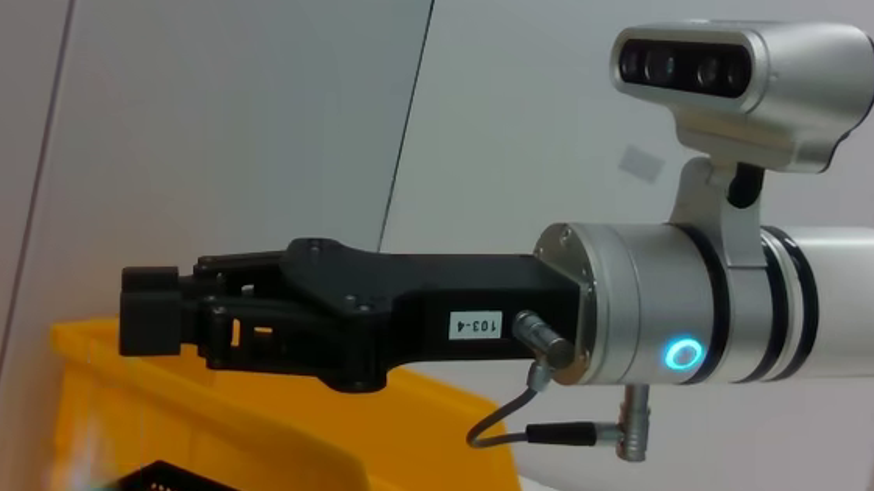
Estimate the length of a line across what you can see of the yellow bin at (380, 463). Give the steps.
Real size ~ 22.8 cm
Edge pixels: (59, 408), (514, 465)
Apparent size = sqrt((514 - 59)**2 + (465 - 408)**2) = 459 px
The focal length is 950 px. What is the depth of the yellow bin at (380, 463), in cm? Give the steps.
Depth = focal length * real size / apparent size = 950 * 22.8 / 459 = 47.2 cm
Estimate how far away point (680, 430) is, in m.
0.731
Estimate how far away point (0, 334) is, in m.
0.450
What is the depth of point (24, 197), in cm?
44.4
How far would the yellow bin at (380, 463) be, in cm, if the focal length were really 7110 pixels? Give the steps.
Depth = focal length * real size / apparent size = 7110 * 22.8 / 459 = 353.2 cm
